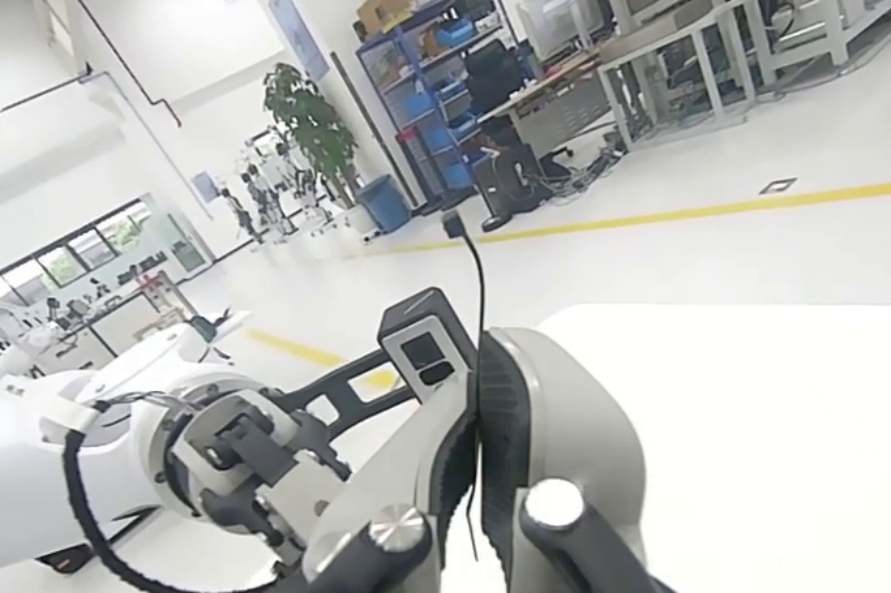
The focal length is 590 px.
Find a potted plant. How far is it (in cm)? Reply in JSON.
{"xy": [294, 97], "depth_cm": 515.6}
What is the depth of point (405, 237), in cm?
490.5
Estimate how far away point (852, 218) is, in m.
2.054
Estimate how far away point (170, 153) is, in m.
6.254
